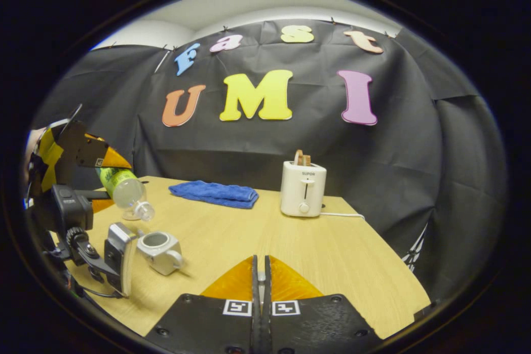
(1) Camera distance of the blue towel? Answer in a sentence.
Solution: The camera is 55.0 cm from the blue towel.
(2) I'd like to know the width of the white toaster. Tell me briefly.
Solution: roughly 12.5 cm
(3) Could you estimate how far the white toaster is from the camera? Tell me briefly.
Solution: Close to 43.3 cm.
